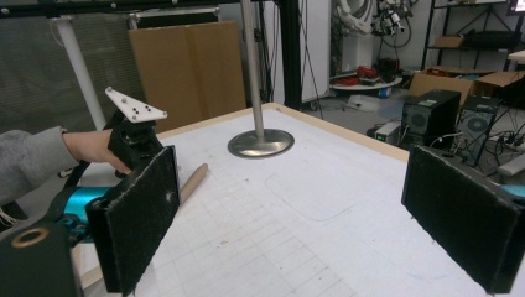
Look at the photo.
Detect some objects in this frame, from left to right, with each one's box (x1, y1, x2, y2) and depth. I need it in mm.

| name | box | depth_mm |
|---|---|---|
| brown cardboard panel | [129, 22, 245, 132] | 2059 |
| wooden rolling pin | [180, 163, 208, 204] | 480 |
| metal stand | [228, 0, 295, 158] | 587 |
| black computer tower | [401, 89, 461, 150] | 1562 |
| open cardboard box | [409, 66, 525, 106] | 2170 |
| brown cardboard panel | [409, 73, 473, 105] | 2528 |
| brown cardboard panel | [426, 66, 494, 77] | 2617 |
| brown cardboard panel | [433, 36, 463, 48] | 2862 |
| black computer tower | [454, 95, 499, 166] | 1426 |
| brown cardboard panel | [477, 71, 525, 88] | 2213 |

